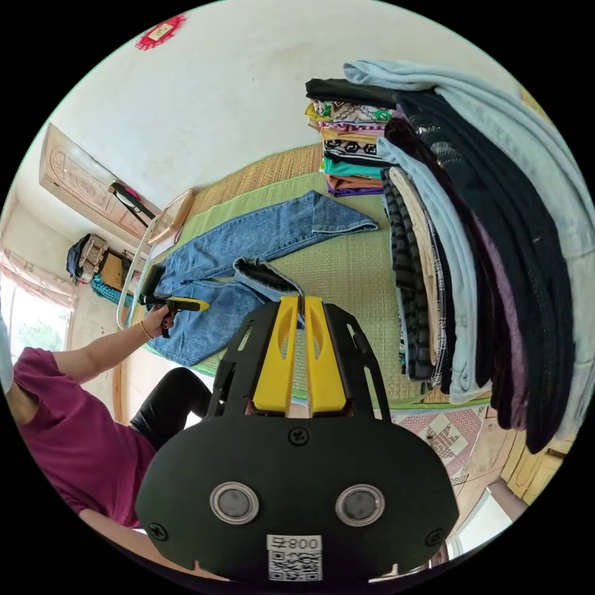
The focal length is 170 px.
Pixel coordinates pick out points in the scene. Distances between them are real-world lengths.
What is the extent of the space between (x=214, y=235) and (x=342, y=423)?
856 millimetres

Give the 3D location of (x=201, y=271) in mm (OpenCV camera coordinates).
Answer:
(-407, -126, 654)

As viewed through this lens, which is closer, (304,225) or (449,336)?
(449,336)

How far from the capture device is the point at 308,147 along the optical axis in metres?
0.707

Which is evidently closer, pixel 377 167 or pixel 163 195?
pixel 377 167

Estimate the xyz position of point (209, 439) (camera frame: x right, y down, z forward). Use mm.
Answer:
(-29, 44, 41)

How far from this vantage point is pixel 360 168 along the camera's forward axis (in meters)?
0.403

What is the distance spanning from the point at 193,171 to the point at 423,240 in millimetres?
1381

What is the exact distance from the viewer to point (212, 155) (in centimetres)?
76.7

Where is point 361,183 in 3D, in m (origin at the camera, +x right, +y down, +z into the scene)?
(0.204, -0.383, 0.469)

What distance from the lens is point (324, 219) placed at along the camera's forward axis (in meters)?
0.478

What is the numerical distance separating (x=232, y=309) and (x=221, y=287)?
111 mm

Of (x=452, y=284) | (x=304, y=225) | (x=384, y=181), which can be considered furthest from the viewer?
(x=304, y=225)

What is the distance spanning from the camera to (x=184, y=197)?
3.153 feet

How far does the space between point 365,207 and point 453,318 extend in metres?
0.437

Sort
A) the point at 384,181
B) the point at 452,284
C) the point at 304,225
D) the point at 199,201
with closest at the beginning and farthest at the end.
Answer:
1. the point at 452,284
2. the point at 384,181
3. the point at 304,225
4. the point at 199,201

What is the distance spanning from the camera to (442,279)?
19.5 centimetres

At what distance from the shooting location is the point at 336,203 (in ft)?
1.622

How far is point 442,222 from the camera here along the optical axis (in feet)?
0.582

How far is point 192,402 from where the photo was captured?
649 mm

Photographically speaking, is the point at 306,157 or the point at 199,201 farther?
the point at 199,201

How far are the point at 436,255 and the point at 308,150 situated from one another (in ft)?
2.903

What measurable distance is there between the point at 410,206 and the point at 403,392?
36.6cm
